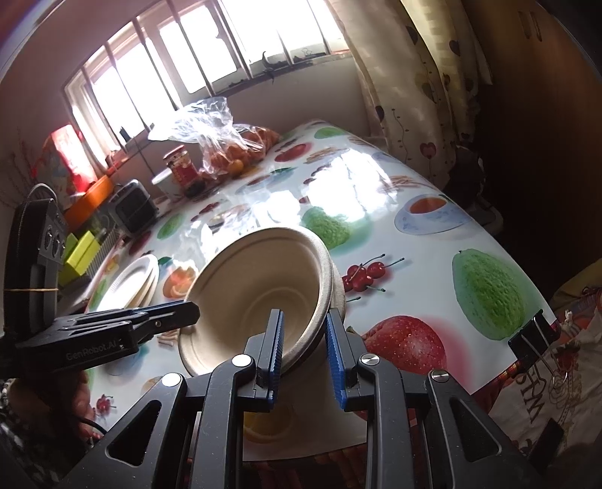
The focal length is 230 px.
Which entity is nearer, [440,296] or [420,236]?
[440,296]

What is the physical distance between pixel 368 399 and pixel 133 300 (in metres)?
0.330

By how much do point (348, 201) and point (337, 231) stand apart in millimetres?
56

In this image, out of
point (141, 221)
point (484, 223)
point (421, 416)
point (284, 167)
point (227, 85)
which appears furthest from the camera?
point (227, 85)

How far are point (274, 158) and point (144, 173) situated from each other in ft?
1.928

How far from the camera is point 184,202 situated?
0.545 metres

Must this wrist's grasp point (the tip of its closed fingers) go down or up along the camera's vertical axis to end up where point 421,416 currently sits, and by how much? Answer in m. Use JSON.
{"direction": "down", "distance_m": 0.020}

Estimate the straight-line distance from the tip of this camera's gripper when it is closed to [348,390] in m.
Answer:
0.062

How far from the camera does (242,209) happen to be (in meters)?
0.388

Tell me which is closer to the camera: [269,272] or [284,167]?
[269,272]

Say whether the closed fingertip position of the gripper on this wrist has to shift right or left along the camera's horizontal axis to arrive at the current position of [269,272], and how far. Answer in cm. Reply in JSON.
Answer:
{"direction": "left", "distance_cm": 2.8}

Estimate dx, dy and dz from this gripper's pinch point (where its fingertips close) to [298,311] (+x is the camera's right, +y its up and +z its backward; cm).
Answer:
(-0.3, -0.7, -5.1)

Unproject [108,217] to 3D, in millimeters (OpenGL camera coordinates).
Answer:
(-745, 148, -664)

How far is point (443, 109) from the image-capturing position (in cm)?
42.1

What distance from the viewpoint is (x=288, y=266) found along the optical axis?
0.631 ft

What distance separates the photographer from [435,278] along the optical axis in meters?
0.176

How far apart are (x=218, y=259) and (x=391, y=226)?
180mm

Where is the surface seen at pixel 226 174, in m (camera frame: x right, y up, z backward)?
(-0.184, 0.202, -0.532)

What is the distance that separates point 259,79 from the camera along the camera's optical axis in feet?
1.934

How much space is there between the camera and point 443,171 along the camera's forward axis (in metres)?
0.467

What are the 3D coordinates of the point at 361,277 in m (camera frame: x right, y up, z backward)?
(0.057, -0.019, -0.210)

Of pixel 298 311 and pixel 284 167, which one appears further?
pixel 284 167

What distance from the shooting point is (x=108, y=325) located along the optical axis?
0.093m

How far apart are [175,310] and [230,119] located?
0.582 metres

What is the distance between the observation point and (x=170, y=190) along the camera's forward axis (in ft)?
1.836

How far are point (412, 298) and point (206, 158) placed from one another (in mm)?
577

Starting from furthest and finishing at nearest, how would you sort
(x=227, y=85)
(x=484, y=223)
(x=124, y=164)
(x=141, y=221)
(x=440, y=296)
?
(x=124, y=164), (x=227, y=85), (x=484, y=223), (x=141, y=221), (x=440, y=296)
